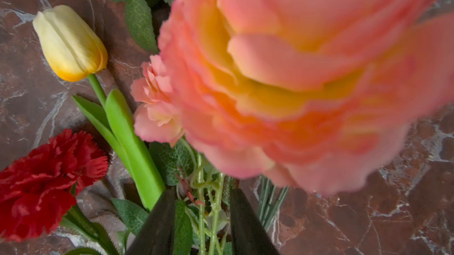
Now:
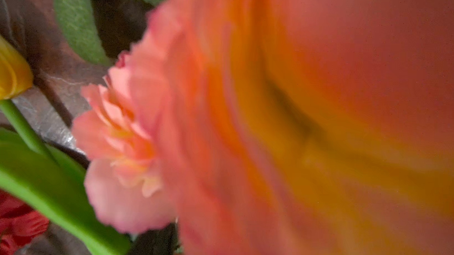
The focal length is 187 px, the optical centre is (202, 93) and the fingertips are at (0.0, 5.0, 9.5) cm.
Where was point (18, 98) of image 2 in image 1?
[97, 75]
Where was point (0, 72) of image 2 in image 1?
[96, 54]
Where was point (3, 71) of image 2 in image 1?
[97, 54]
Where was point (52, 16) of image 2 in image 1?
[123, 19]
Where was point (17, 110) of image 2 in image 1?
[97, 81]
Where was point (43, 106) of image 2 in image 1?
[110, 82]
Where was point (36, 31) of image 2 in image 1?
[111, 29]
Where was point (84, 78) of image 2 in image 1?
[141, 64]
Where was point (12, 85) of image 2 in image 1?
[100, 63]
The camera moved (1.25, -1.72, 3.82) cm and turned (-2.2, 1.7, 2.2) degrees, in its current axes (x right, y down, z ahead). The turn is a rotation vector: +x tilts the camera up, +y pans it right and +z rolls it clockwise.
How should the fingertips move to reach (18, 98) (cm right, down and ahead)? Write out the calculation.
Same point in image 1: (97, 75)
Lens distortion: small
With the camera's turn undone = (97, 75) rotated by (2.2, -1.7, -2.2) degrees = (88, 72)
Shift in x = 88 - 18 = 70 px
Pixels from centre = 88 - 202 = -114 px
Depth = (focal length * move right - pixels from centre * move ahead) / shift = (187 * 1.25 - (-114) * 3.82) / 70 = (233.75 - (-435.48)) / 70 = 669.23 / 70 = 9.6 cm
Right of the camera = (x - centre x) * depth / focal length = (18 - 202) * 9.6 / 187 = -9.4 cm
Down from the camera = (y - centre y) * depth / focal length = (98 - 93) * 9.6 / 187 = 0.3 cm
From the fingertips = (right, down, depth) - fingertips = (-9.4, 0.3, 9.6) - (0.0, 5.0, 9.5) = (-9.4, -4.7, 0.1) cm
If I closed now, would that point be between the fingertips? no
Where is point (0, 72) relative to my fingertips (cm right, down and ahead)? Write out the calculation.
Same point in image 1: (96, 54)
Lens distortion: small
With the camera's turn undone = (96, 54) rotated by (2.2, -1.7, -2.2) degrees = (86, 50)
Shift in x = 86 - 0 = 86 px
Pixels from centre = 86 - 202 = -116 px
Depth = (focal length * move right - pixels from centre * move ahead) / shift = (187 * 1.25 - (-116) * 3.82) / 86 = (233.75 - (-443.12)) / 86 = 676.87 / 86 = 7.9 cm
Right of the camera = (x - centre x) * depth / focal length = (0 - 202) * 7.9 / 187 = -8.5 cm
Down from the camera = (y - centre y) * depth / focal length = (72 - 93) * 7.9 / 187 = -0.9 cm
From the fingertips = (right, down, depth) - fingertips = (-8.5, -0.9, 7.9) - (0.0, 5.0, 9.5) = (-8.5, -5.9, -1.6) cm
If I closed now, would that point be between the fingertips? no
